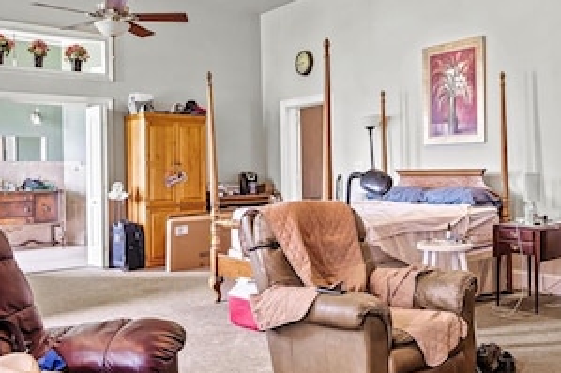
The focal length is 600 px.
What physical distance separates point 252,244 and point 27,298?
106 cm

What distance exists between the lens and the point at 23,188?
933 centimetres

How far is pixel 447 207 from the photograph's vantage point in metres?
5.09

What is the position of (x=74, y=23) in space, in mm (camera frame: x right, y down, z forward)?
(-2443, -1946, 7307)

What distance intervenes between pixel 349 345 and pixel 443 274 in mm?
773

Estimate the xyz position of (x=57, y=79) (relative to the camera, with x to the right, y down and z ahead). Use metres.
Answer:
(-2.60, -1.25, 7.19)

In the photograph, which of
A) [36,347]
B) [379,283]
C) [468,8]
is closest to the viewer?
[36,347]

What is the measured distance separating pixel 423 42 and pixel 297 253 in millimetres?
4056

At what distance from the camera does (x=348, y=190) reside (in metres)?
6.52

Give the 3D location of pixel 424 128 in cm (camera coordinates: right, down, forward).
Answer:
(153, -61, 628)

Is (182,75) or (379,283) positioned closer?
(379,283)

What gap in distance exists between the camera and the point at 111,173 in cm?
756

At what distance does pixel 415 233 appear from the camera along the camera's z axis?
4.76m

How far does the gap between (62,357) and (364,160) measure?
17.5 feet

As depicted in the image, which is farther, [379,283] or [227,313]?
[227,313]

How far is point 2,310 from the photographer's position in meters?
2.18

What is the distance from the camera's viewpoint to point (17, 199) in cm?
913

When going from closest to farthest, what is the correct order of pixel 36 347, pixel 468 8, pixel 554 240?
pixel 36 347
pixel 554 240
pixel 468 8

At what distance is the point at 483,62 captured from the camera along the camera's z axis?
5.67 m

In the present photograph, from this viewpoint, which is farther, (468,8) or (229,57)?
(229,57)

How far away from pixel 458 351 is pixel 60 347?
1755 millimetres

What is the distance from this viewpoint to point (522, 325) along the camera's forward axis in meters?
4.25

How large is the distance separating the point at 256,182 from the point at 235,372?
5.14 metres
